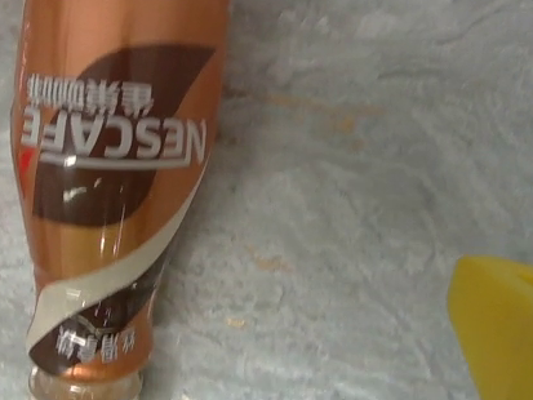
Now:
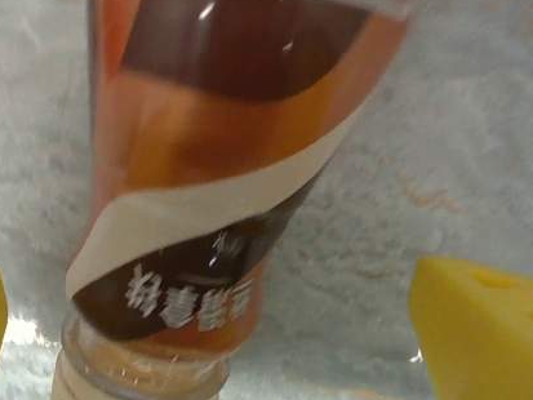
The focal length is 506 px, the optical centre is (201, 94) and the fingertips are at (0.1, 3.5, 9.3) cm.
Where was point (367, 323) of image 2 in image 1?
[236, 360]
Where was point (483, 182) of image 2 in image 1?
[307, 247]
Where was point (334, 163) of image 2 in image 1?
[202, 241]
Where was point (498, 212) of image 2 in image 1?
[321, 270]
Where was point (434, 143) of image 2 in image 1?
[268, 221]
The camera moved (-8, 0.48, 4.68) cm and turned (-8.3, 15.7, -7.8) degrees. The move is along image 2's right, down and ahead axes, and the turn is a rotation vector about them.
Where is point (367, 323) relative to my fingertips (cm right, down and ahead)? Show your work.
Same point in image 1: (236, 360)
Lens distortion: small
Corrected for the turn = (236, 360) rotated by (8.3, -15.7, 7.8) degrees = (67, 271)
Parallax in x = 67 − 367 = -300 px
Pixels from centre = 67 − 201 = -134 px
Depth = (focal length × move right − pixels from centre × move ahead) / parallax = (506 × (-8) − (-134) × 4.68) / (-300) = (-4048 − (-627.12)) / (-300) = -3420.88 / (-300) = 11.4 cm
Right of the camera = (x − centre x) × depth / focal length = (367 − 201) × 11.4 / 506 = 3.7 cm
Down from the camera = (y − centre y) × depth / focal length = (323 − 94) × 11.4 / 506 = 5.2 cm
Offset = (right, down, depth) − fingertips = (3.7, 5.2, 11.4) − (0.1, 3.5, 9.3) = (3.6, 1.7, 2.1) cm
Between the fingers? no
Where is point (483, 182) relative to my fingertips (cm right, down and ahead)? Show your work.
Same point in image 1: (307, 247)
Lens distortion: small
Corrected for the turn = (307, 247) rotated by (8.3, -15.7, 7.8) degrees = (150, 171)
Parallax in x = 150 − 483 = -333 px
Pixels from centre = 150 − 201 = -51 px
Depth = (focal length × move right − pixels from centre × move ahead) / parallax = (506 × (-8) − (-51) × 4.68) / (-333) = (-4048 − (-238.68)) / (-333) = -3809.32 / (-333) = 11.4 cm
Right of the camera = (x − centre x) × depth / focal length = (483 − 201) × 11.4 / 506 = 6.4 cm
Down from the camera = (y − centre y) × depth / focal length = (182 − 94) × 11.4 / 506 = 2.0 cm
Offset = (right, down, depth) − fingertips = (6.4, 2.0, 11.4) − (0.1, 3.5, 9.3) = (6.3, -1.5, 2.1) cm
Between the fingers? no
